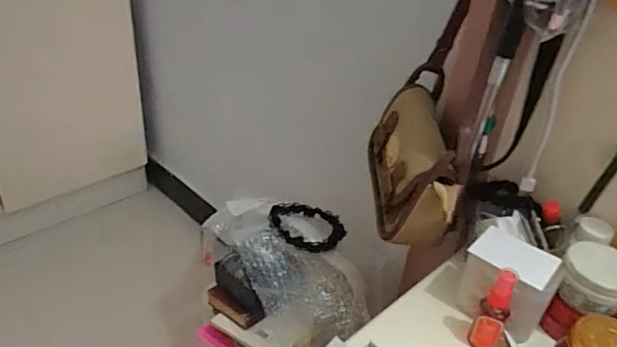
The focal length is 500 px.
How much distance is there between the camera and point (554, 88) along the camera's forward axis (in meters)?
0.54

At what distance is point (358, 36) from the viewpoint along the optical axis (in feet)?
2.51

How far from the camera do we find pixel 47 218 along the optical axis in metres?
1.23

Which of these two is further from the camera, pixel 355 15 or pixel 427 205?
pixel 355 15

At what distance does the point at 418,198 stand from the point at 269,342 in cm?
37.6

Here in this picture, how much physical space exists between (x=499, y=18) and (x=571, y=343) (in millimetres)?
320

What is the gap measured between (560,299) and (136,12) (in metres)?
0.94

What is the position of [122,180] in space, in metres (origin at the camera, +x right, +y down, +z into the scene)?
(-0.505, 0.018, 1.359)

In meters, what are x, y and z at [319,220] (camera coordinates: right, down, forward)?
(0.019, 0.079, 0.849)

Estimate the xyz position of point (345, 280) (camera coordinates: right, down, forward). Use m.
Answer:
(0.056, 0.163, 0.761)

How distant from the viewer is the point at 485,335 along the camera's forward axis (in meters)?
0.51

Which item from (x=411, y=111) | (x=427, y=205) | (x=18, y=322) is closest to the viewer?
(x=427, y=205)

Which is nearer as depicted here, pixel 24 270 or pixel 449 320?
pixel 449 320

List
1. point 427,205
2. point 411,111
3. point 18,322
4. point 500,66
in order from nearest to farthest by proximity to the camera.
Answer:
point 500,66 < point 427,205 < point 411,111 < point 18,322

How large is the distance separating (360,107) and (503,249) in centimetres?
47.7

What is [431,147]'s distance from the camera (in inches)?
24.30

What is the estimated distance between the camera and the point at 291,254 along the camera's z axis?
77.2 cm

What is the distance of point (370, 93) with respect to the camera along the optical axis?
0.91m

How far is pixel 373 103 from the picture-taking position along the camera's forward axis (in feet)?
3.07

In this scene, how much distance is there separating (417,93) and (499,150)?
12.8cm

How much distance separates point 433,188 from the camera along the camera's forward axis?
0.57m

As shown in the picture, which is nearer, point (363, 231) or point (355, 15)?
point (355, 15)

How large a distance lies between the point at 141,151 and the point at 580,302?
113.6cm
